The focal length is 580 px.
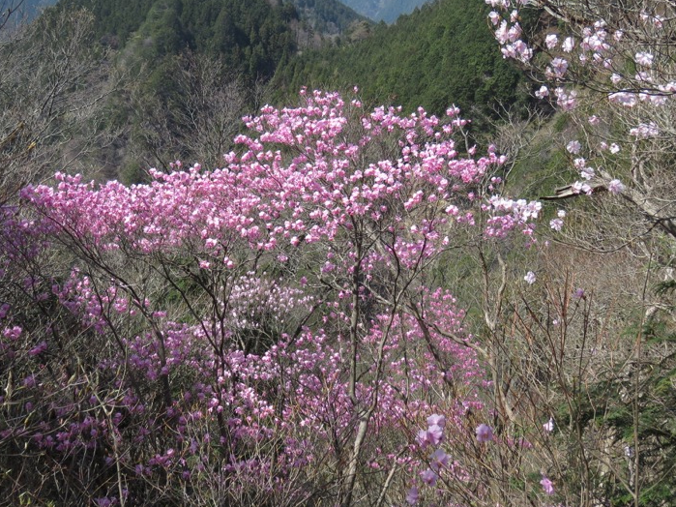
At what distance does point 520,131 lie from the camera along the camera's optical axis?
14.7 meters

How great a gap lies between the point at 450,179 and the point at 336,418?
515cm

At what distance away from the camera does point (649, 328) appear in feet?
10.1

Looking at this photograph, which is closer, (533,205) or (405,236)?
(533,205)

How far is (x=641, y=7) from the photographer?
4.24 meters

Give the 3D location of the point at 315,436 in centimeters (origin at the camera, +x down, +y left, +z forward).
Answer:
(141, 17, 443)

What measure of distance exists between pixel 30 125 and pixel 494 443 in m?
10.7

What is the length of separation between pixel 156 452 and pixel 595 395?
308 cm

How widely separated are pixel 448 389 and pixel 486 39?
30273 mm

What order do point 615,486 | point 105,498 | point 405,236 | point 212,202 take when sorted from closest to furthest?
1. point 615,486
2. point 105,498
3. point 212,202
4. point 405,236

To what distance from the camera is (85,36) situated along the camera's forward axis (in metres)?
18.9

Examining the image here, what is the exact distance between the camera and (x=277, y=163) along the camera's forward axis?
28.4 feet

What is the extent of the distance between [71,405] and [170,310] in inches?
233

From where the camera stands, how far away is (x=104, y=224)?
7.45 metres

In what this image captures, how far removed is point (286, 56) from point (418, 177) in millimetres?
50603

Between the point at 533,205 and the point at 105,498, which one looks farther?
the point at 533,205

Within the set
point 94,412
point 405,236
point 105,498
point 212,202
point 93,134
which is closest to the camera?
point 105,498

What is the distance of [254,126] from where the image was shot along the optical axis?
989cm

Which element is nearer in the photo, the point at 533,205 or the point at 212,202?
the point at 533,205

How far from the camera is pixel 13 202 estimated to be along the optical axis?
6.73 m

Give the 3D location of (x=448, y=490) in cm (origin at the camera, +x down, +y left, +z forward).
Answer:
(114, -53, 278)

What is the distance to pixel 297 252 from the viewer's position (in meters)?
9.23

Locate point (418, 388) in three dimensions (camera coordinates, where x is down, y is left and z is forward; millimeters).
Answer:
(1814, -1080, 7762)
